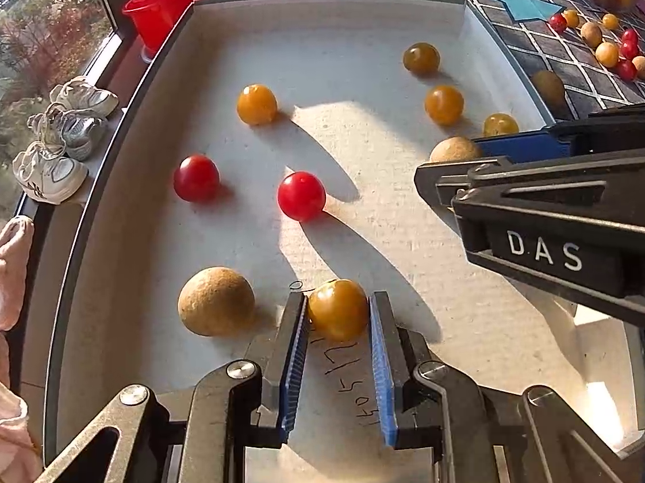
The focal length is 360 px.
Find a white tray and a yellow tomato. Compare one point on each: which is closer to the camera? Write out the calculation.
White tray: pixel (324, 9), depth ≈ 22.8 cm
Yellow tomato: pixel (338, 306), depth ≈ 11.1 cm
Depths: 11.1 < 22.8
Closer to the camera: yellow tomato
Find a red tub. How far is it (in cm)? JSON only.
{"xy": [171, 7], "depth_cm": 87.2}
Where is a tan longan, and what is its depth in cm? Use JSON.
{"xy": [216, 301], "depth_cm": 10.9}
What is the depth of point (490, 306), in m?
0.130
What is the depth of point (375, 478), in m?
0.096
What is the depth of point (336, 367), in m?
0.118
